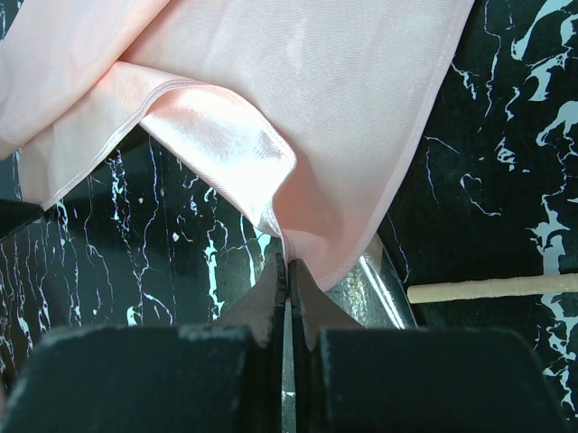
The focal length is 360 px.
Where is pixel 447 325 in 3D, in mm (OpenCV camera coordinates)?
(72, 49, 164)

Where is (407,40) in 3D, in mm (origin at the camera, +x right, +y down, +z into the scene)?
(55, -86, 167)

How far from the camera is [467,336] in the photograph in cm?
3.4

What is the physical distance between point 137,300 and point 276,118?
7.50 inches

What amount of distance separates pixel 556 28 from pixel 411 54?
0.056m

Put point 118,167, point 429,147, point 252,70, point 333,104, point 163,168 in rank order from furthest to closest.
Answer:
1. point 118,167
2. point 163,168
3. point 252,70
4. point 333,104
5. point 429,147

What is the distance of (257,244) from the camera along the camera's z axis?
220 mm

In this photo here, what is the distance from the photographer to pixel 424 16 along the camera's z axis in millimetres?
163

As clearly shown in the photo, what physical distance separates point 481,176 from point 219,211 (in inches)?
6.15

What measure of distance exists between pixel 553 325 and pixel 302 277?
0.109 m

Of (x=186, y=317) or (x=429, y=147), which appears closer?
(x=429, y=147)

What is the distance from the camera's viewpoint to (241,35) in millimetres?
216

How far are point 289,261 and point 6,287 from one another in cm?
45.2

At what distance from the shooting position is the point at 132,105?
0.261 m

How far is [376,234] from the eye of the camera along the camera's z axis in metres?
0.181

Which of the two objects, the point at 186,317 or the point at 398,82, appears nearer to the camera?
the point at 398,82

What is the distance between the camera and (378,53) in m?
0.174

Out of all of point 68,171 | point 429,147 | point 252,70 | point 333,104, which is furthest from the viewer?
point 68,171

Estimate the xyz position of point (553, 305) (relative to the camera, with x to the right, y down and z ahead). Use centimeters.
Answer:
(10.6, 3.5, 14.2)

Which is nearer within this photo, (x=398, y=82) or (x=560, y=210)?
(x=560, y=210)

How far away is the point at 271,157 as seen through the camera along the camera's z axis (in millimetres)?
202

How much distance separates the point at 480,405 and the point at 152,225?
275 mm

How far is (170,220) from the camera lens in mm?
263
